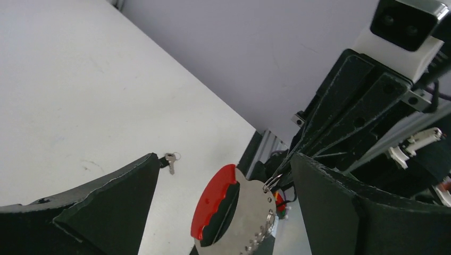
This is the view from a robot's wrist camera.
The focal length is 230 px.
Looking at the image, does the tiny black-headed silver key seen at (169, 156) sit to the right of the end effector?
No.

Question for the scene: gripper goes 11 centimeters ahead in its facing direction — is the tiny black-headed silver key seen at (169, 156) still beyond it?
Yes.

